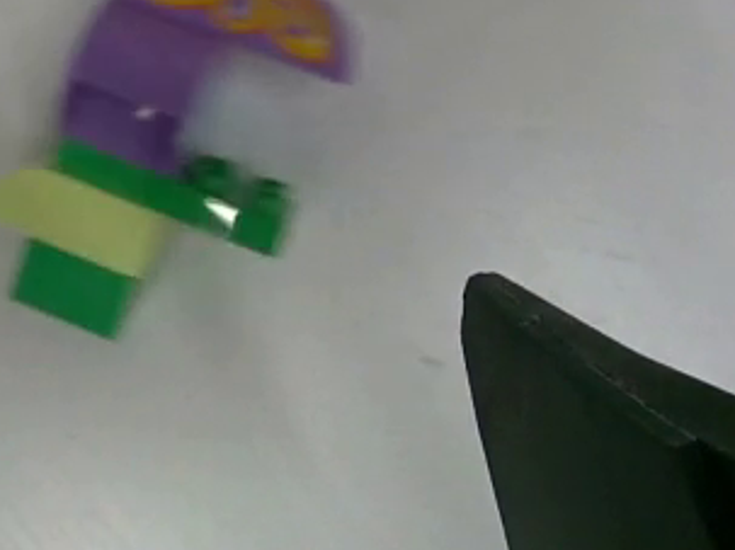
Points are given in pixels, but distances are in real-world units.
Q: need distance the spot at (117, 117) to the spot at (144, 420)
A: Around 4 inches
Q: Where along the depth axis is the spot at (663, 73), counting from the camera?
A: Around 12 inches
Q: depth from camera for the spot at (323, 364)
A: Around 11 inches
Q: Of the spot at (117, 117) and the spot at (374, 127), which sits deeper in the scene?
A: The spot at (374, 127)
